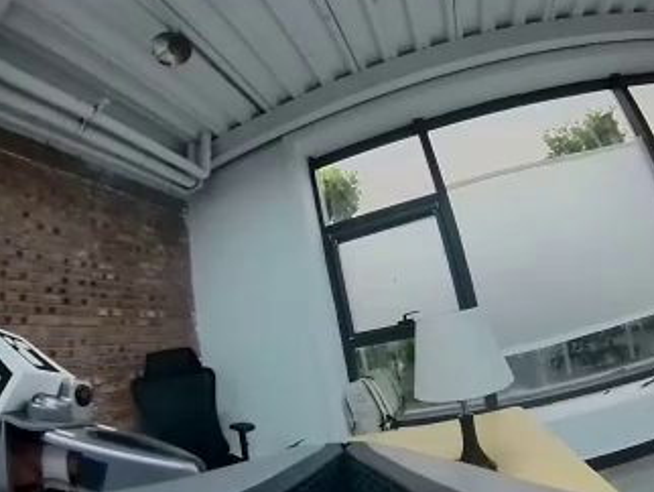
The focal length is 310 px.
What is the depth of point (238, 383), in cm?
216.3
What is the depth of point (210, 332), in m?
2.289
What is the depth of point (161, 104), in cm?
177.9
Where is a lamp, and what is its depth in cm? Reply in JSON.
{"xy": [462, 360], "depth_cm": 55.7}
